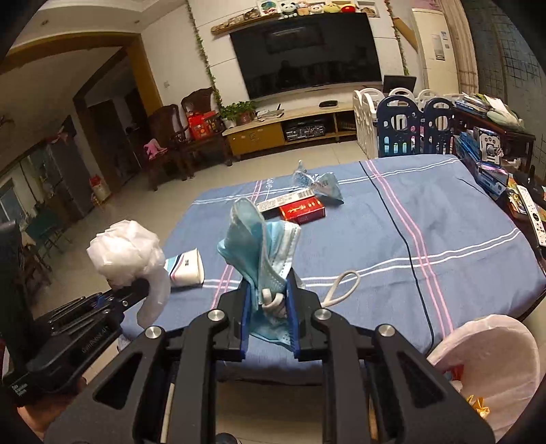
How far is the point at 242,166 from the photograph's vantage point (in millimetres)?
2197

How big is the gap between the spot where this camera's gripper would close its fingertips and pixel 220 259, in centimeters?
30.0

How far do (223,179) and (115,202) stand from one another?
7.464 feet

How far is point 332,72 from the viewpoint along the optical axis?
75.14 inches

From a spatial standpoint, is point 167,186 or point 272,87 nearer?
point 272,87

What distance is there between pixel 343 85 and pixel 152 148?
258.3 cm

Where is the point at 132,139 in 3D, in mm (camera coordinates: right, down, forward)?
(-3043, -1823, 3622)

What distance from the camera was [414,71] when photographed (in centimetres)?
165.0

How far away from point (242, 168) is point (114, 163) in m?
3.333

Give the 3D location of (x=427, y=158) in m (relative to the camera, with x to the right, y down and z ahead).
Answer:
(0.480, -0.195, 0.491)

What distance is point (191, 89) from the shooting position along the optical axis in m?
2.232

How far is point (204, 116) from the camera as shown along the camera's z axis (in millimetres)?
2098

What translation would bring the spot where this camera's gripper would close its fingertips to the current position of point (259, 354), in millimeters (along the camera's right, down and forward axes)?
(-15, 137, 107)

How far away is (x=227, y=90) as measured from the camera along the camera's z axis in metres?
2.200

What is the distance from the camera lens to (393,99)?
1042 mm

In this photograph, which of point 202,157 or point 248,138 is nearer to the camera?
point 248,138

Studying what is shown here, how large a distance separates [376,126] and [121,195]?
3.792 m

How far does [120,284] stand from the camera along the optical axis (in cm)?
13.5

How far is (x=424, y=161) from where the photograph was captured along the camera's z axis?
0.487 m

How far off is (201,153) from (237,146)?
730mm

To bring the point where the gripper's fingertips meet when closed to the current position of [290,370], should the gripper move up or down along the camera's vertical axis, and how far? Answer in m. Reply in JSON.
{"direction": "down", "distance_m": 0.152}

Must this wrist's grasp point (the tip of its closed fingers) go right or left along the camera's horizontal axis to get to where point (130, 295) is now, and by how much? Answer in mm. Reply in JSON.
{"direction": "left", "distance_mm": 117}

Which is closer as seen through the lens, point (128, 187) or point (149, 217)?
point (149, 217)

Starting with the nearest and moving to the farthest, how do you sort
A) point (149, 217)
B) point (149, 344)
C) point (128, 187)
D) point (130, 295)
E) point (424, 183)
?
point (149, 344), point (130, 295), point (424, 183), point (149, 217), point (128, 187)

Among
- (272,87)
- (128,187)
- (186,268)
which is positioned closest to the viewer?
(186,268)

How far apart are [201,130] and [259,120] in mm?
654

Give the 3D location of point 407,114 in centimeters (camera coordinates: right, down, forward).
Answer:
(92.0, -72.5, 105.8)
